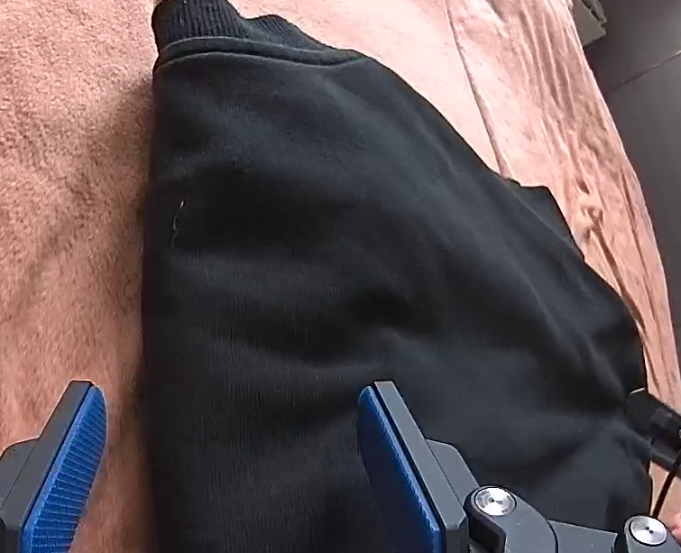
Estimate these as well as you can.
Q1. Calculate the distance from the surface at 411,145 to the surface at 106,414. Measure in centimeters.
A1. It comes to 12 cm.

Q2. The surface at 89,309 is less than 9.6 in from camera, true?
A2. Yes.

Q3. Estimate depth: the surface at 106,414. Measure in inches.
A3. About 5 in from the camera.

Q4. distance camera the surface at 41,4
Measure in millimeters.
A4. It's roughly 144 mm from the lens.

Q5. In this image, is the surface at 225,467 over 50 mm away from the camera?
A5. Yes.

